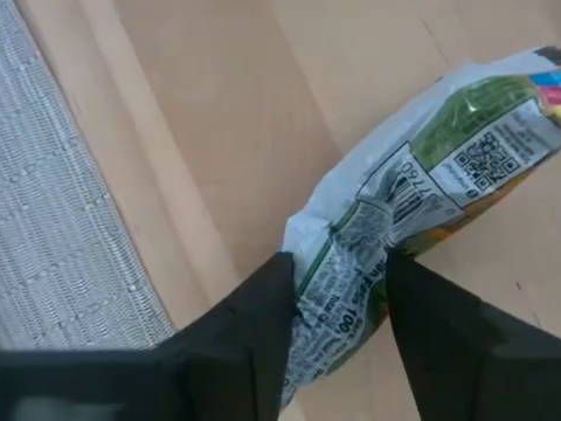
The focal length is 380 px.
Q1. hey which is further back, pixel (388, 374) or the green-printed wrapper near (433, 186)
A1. pixel (388, 374)

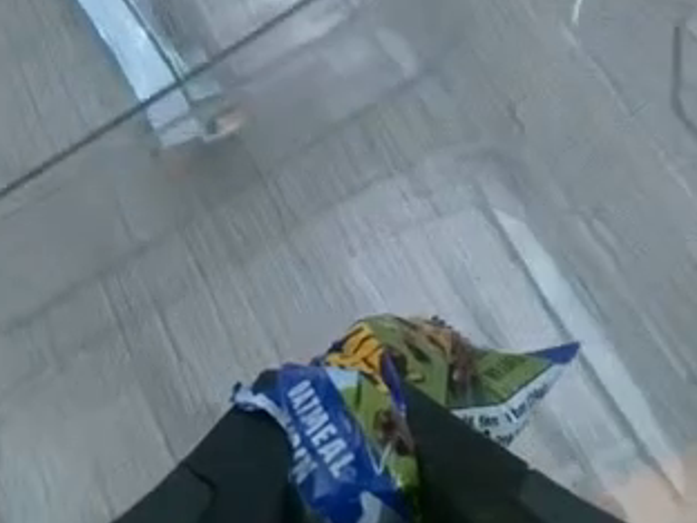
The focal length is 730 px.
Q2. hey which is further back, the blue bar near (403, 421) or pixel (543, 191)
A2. pixel (543, 191)

